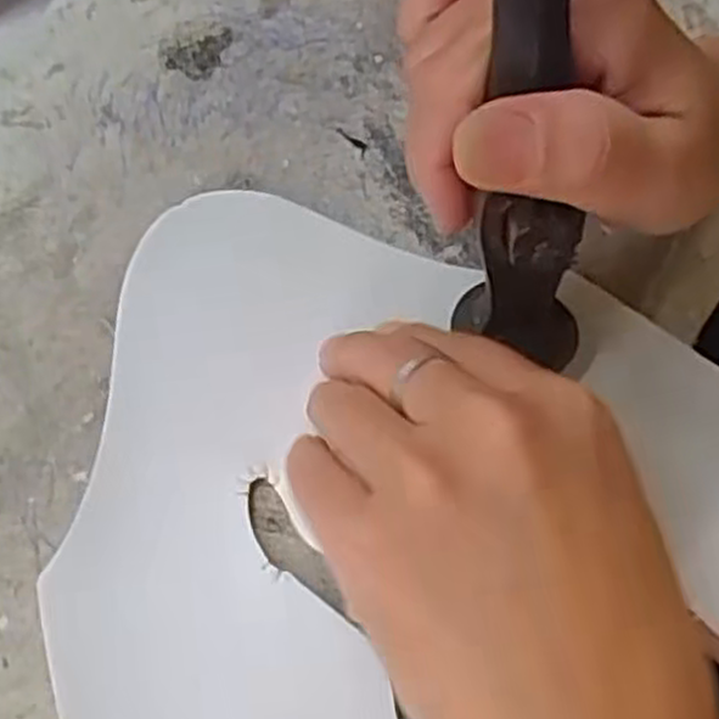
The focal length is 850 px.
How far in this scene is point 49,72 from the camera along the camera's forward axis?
31.0cm

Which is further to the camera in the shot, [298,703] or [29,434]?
[29,434]

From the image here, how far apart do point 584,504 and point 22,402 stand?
0.560ft

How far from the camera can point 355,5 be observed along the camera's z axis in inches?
13.05

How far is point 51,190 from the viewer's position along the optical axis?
28.9 centimetres

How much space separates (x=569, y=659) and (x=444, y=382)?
6.2 centimetres

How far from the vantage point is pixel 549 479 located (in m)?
0.173

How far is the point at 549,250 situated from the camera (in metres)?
0.209

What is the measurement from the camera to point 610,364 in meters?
0.269

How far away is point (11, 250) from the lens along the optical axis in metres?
0.277

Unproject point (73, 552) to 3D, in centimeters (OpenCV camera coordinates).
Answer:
(-8.1, 5.5, 23.2)

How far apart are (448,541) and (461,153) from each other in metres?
0.079

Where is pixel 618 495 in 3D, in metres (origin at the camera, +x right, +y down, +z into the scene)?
(0.049, 0.027, 0.175)

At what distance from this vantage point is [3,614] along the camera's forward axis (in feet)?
0.745

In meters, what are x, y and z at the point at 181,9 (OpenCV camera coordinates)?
(-0.070, -0.135, 0.326)

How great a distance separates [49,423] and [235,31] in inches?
6.61

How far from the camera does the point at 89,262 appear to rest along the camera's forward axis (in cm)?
27.7

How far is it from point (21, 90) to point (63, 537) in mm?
171

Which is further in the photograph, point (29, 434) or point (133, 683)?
point (29, 434)

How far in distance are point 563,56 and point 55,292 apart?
0.169 meters
